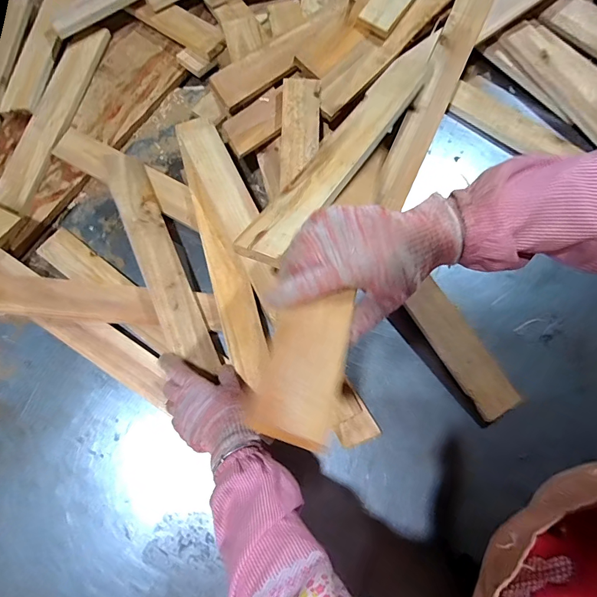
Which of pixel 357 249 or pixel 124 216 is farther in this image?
pixel 124 216

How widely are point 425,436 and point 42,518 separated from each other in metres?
0.560

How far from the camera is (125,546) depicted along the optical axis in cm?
48.1

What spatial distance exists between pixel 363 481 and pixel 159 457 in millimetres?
300

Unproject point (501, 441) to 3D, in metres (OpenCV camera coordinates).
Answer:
(0.307, 0.219, 0.576)

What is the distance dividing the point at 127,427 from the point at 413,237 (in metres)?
0.475

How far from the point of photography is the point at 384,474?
0.534 meters

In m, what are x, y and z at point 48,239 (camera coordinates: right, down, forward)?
(-0.414, -0.096, 0.588)

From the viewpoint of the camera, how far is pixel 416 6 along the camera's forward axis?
0.654m

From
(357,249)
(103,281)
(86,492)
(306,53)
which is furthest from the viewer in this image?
(306,53)

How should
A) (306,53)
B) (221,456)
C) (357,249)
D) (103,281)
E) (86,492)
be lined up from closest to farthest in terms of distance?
1. (357,249)
2. (221,456)
3. (86,492)
4. (103,281)
5. (306,53)

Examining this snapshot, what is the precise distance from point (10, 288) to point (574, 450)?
863 mm

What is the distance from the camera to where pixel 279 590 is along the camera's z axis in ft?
0.967

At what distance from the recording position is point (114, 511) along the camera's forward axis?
492 mm

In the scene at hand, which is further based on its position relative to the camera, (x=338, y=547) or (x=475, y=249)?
(x=338, y=547)

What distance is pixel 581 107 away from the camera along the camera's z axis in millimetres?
687

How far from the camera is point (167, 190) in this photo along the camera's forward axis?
60.6 cm

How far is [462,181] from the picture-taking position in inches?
27.07

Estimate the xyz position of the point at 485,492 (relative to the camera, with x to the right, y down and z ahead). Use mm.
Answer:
(271, 285, 546)

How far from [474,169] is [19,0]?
0.932 m

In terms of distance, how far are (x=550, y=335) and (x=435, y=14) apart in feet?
1.861

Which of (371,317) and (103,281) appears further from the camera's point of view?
(103,281)

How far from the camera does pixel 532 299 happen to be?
614 millimetres
